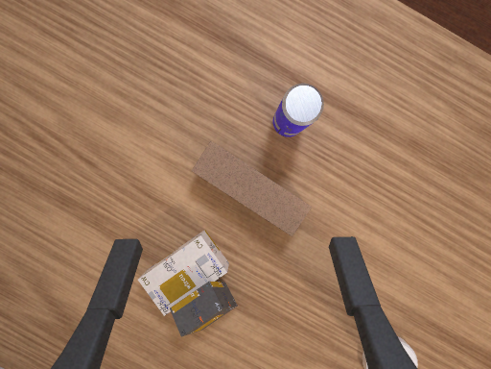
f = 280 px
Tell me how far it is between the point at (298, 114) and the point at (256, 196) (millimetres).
140 mm
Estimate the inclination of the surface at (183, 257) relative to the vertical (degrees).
90°
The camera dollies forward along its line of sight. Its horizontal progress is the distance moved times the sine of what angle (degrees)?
3°
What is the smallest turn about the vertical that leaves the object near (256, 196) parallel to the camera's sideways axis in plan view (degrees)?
33°
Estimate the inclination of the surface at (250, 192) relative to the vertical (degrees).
90°
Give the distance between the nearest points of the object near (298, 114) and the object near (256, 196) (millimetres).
74 mm
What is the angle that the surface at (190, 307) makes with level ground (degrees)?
28°
